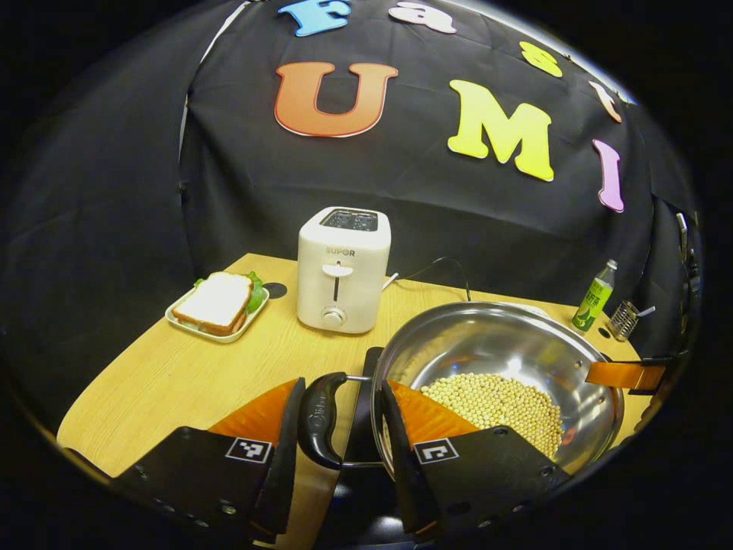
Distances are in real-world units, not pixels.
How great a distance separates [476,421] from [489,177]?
2.003ft

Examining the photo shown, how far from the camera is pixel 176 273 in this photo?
0.587m

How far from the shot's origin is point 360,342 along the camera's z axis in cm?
34.1

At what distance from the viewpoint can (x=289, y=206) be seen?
57.8cm

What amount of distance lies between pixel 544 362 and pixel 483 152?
565 millimetres

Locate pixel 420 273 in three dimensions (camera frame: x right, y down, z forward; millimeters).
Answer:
(145, -4, 642)

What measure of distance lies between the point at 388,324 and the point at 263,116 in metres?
0.632

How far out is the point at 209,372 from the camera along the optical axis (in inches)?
8.95

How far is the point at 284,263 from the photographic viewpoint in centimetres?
54.4

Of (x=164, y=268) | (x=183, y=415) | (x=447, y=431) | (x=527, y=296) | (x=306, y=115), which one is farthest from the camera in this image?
(x=527, y=296)

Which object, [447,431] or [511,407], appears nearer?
[447,431]

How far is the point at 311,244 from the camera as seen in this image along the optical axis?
294 millimetres

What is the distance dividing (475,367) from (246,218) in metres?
0.644

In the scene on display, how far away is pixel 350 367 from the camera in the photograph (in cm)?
29.1

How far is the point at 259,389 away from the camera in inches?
8.93

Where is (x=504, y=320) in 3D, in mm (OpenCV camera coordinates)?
(156, 57, 238)

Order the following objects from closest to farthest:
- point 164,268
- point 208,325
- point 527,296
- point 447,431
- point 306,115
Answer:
point 447,431 → point 208,325 → point 306,115 → point 164,268 → point 527,296

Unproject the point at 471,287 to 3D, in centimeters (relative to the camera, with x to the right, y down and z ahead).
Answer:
(30.5, 4.0, 66.0)

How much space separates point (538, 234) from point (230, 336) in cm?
78.5

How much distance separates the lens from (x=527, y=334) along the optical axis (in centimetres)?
23.0

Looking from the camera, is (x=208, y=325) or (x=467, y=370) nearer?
(x=467, y=370)

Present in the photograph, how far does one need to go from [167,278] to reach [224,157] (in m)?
0.438

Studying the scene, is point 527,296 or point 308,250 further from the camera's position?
point 527,296
